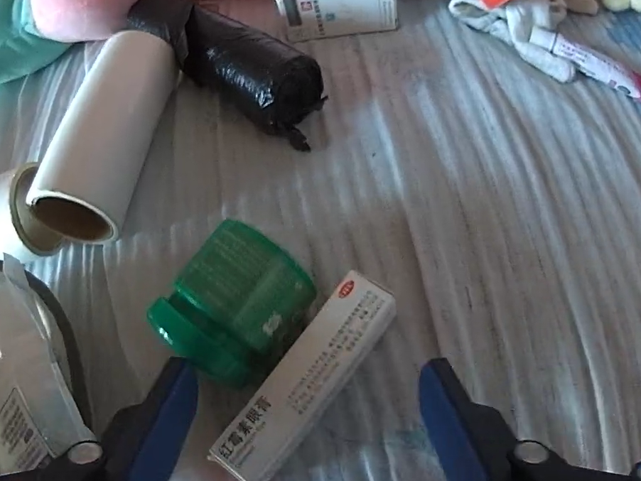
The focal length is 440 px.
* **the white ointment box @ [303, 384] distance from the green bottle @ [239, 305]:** 29 millimetres
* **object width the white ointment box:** 19 millimetres
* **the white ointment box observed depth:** 119 millimetres
